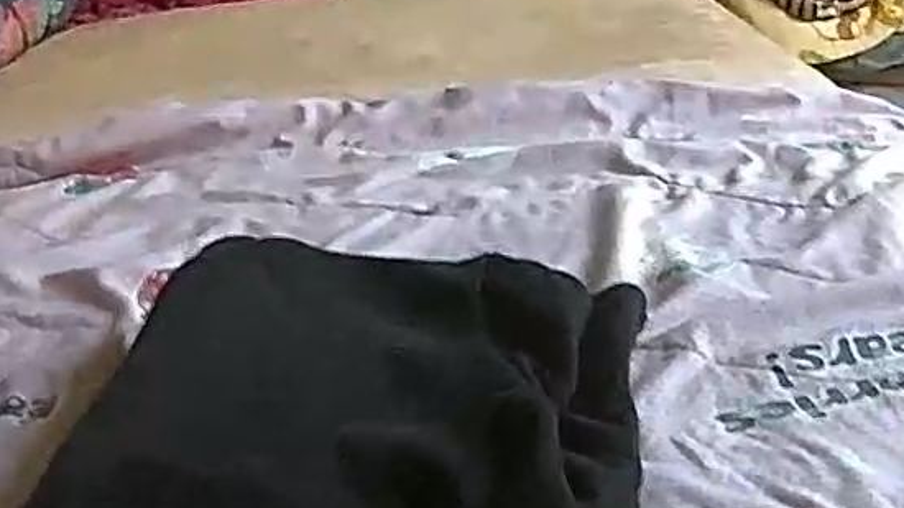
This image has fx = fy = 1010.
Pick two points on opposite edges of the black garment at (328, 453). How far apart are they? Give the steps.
Actual size ≈ 19.8 cm
Endpoints: (57, 447), (641, 461)
Size in the image = √((641 - 57)² + (461 - 447)²) = 584 px
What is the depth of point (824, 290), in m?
0.487
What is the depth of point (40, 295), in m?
0.571
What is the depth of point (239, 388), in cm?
35.4
